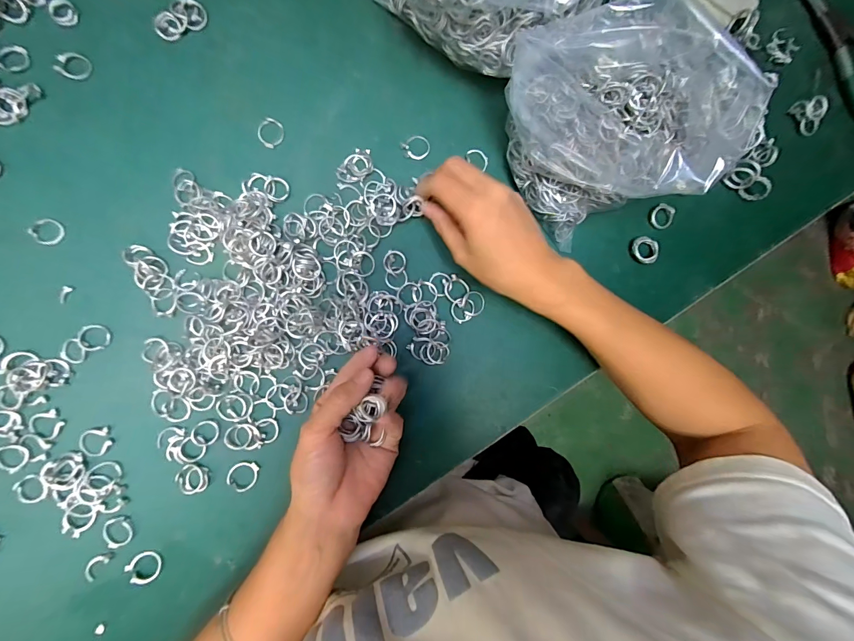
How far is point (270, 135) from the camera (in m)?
0.319
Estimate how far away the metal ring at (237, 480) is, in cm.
30.6
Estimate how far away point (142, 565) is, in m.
0.292
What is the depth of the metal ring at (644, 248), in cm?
34.6
